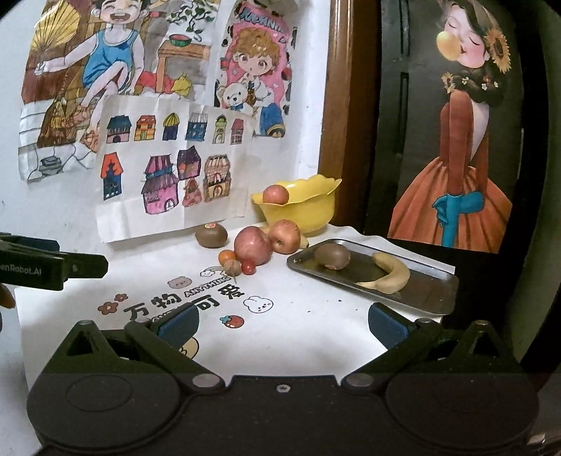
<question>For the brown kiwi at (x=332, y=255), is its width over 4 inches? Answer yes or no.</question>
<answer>no</answer>
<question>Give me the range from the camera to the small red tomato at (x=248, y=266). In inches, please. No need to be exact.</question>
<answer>17 inches</answer>
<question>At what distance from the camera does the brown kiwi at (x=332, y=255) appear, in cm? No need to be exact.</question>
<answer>46 centimetres</answer>
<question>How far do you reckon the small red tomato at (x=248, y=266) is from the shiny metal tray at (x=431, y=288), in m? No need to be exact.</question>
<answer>0.33 metres</answer>
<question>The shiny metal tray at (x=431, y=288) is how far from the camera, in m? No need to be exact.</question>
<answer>0.41 metres</answer>
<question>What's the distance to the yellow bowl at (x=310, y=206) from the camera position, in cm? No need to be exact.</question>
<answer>56 centimetres</answer>
